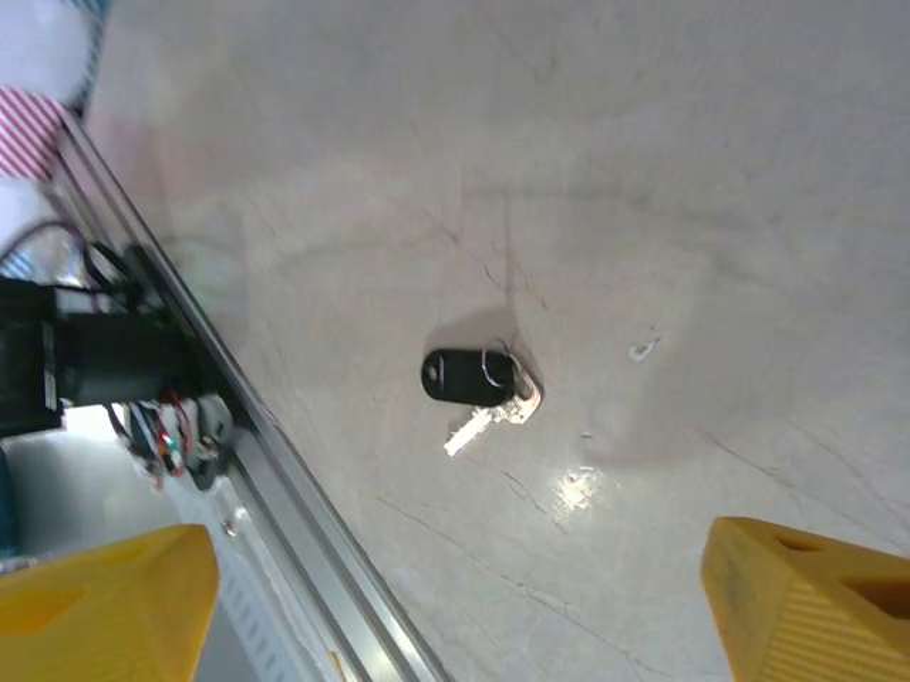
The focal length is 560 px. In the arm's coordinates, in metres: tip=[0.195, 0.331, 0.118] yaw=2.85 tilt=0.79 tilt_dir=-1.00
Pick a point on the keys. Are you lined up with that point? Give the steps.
Keys: pixel (482, 381)
Where the gripper would land, going straight down: (664, 455)
Offset right in the image ~ -0.068 m
Offset up in the image ~ 0.024 m
Image right, in the arm's axes = (cos(yaw), sin(yaw)) = (cos(2.85), sin(2.85)) = (-0.958, 0.287)
Image up, in the arm's axes = (-sin(yaw), cos(yaw)) = (-0.287, -0.958)
Move = offset right * image right + offset up * image up = -0.068 * (-0.958, 0.287) + 0.024 * (-0.287, -0.958) = (0.058, -0.043) m
Goal = tip + move = (0.195, 0.331) + (0.058, -0.043) = (0.253, 0.288) m
Distance to move = sqrt(0.058**2 + (-0.043)**2) = 0.072 m
Lined up (within 0.02 m)? 0.072 >= 0.02, so no
